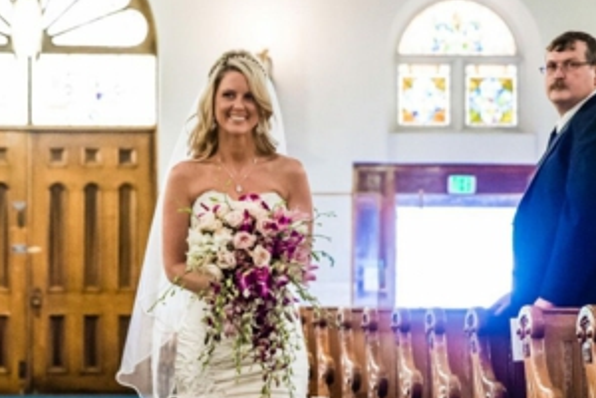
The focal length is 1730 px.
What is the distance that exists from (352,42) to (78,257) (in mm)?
3846

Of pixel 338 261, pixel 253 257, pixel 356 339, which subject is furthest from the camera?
pixel 338 261

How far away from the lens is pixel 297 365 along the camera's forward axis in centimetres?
526

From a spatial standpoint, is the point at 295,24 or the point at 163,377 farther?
the point at 295,24

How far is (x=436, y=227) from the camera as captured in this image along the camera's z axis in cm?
1916

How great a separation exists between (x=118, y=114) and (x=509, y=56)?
14.4 feet

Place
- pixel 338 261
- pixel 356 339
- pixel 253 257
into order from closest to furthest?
pixel 253 257, pixel 356 339, pixel 338 261

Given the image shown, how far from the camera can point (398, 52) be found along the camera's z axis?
19.3m

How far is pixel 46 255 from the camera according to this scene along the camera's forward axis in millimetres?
19176

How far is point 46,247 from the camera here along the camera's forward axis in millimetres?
19164

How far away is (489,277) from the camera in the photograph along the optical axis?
62.7 ft

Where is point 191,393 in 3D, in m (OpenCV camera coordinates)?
(-0.32, 0.58, 5.19)

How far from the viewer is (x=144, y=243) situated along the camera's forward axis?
18789 mm

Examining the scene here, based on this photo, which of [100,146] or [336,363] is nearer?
[336,363]

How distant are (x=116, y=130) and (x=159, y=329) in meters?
13.7

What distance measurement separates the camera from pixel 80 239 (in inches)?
757

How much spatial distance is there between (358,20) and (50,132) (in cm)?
360

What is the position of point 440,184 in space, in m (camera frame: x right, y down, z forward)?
(1.55, -0.16, 19.04)

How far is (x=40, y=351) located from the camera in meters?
19.1

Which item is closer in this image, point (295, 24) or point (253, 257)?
point (253, 257)

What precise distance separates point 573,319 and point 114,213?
13994mm

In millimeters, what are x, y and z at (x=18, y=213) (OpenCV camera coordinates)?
(-3101, 164, 19154)

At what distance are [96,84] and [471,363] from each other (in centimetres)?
1280
